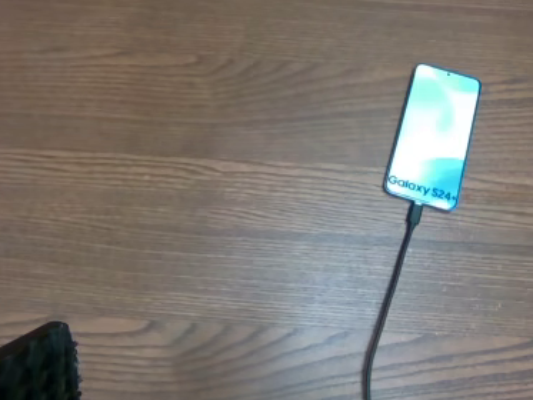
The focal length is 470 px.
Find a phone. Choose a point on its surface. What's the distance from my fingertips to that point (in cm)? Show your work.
Where the fingertips would meet: at (295, 347), depth ≈ 9.5 cm
Phone: at (423, 177), depth ≈ 47.4 cm
Forward = object depth - fingertip depth = 47.4 - 9.5 = 37.9 cm
Right of the fingertips ≈ 12.7 cm
Down from the fingertips ≈ -4.0 cm
Straight-line distance = sqrt(forward^2 + right^2 + down^2) = sqrt(37.9^2 + 12.7^2 + (-4.0)^2) = 40.2 cm
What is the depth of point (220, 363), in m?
0.418
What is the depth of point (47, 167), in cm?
46.7
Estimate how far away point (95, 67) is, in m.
0.505
